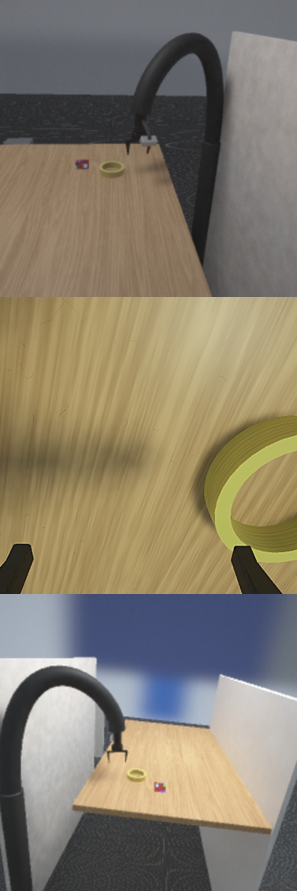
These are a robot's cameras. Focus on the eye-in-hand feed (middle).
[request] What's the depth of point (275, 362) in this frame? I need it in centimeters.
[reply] Depth: 15.4 cm.
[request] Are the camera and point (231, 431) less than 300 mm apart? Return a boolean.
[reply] True
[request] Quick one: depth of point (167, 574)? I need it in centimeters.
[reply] The camera is 22.4 cm from point (167, 574).
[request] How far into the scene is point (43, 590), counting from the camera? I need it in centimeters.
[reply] Around 22.0 cm.
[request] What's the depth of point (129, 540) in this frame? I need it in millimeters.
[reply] I'd say 204 mm.
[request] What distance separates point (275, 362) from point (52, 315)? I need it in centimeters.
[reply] They're about 11.6 cm apart.
